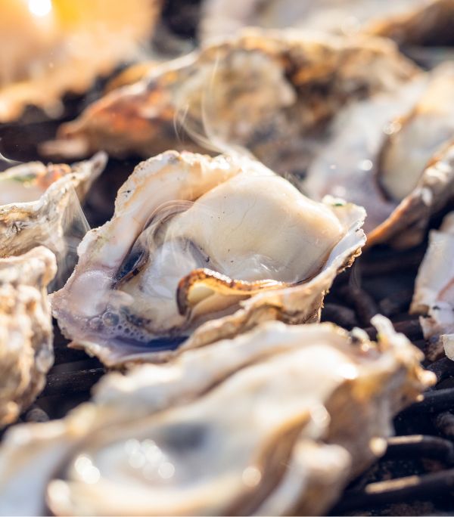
In camera coordinates, the oyster @ (239, 97) has a depth of 0.26 meters.
The longest visible dimension of the oyster @ (239, 97) is 0.10 meters.
